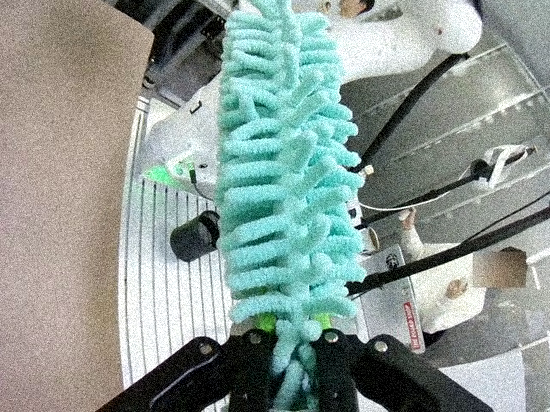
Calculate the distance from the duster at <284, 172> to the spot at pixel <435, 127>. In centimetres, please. It comes to 272.1 cm.
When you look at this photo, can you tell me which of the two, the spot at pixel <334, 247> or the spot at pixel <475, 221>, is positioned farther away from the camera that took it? The more distant is the spot at pixel <475, 221>.
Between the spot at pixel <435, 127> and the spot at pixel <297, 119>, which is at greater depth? Probably the spot at pixel <435, 127>.
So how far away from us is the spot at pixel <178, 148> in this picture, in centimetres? 65.0 cm.
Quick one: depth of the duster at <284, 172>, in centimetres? The depth is 12.1 cm.
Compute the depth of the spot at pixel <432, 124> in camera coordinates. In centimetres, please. The depth is 237.9 cm.
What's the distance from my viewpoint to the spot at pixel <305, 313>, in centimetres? Depth: 11.0 cm.
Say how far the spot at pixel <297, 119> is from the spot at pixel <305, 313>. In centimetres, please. Close to 7.6 cm.
